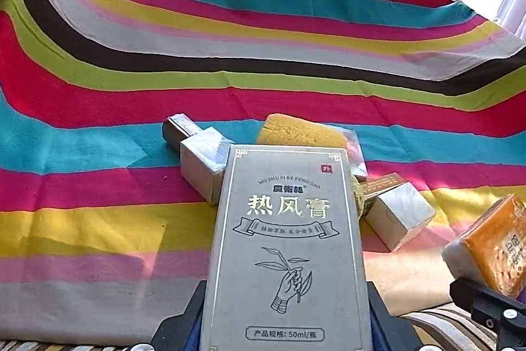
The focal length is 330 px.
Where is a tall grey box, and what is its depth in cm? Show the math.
Position in the image: (285, 309)
Edges: (209, 269), (364, 273)
Span in the image = sqrt((364 - 209)**2 + (273 - 269)**2) = 155 px
Real span ~ 4.9 cm
Distance from the camera = focal length * real span / span in the image = 330 * 4.9 / 155 = 10.4 cm
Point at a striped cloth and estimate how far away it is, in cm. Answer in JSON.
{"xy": [81, 236], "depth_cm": 22.1}
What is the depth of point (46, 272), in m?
0.19
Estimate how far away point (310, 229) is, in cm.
11.3
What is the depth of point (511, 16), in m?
0.56
